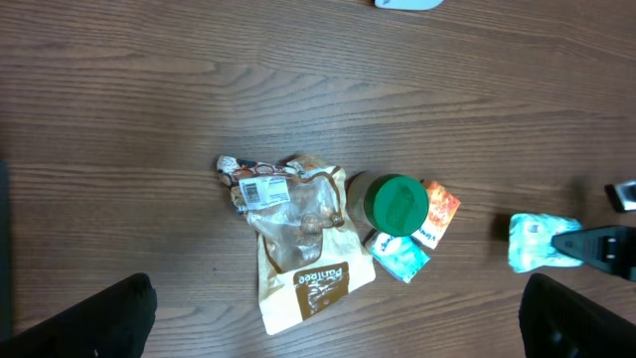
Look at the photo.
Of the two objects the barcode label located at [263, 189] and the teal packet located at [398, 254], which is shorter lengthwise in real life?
barcode label

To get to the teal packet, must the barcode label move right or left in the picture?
right

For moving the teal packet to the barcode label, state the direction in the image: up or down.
up

